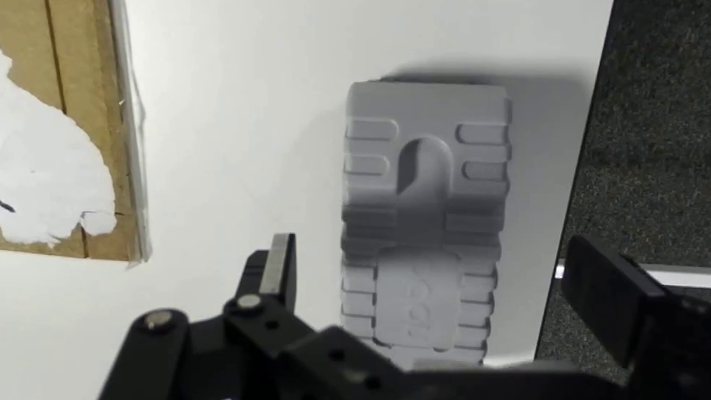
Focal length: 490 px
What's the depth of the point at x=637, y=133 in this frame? approx. 0.930 meters
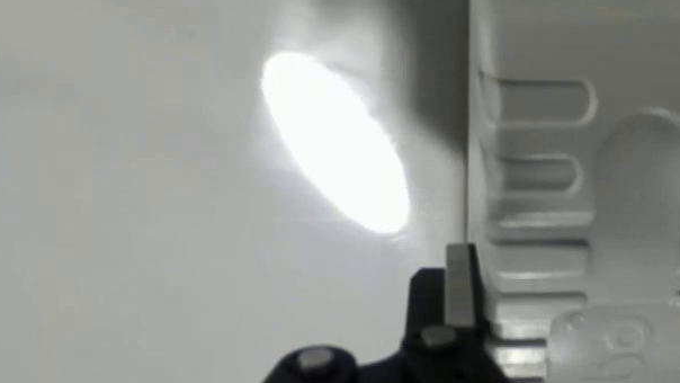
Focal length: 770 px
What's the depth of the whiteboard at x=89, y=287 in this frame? approx. 0.227 meters
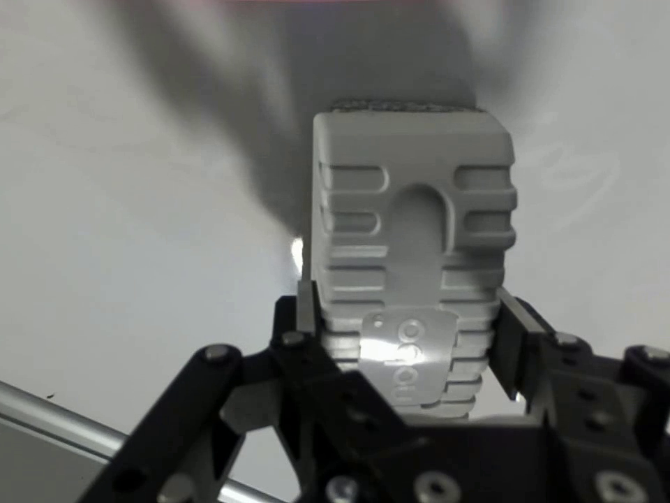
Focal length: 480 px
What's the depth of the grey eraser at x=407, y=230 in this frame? approx. 0.137 meters
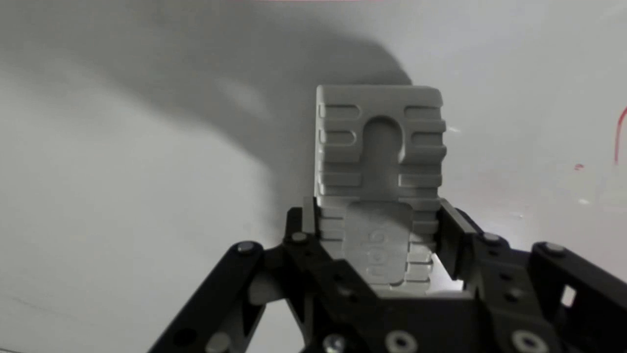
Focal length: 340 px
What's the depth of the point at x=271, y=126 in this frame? approx. 0.184 meters
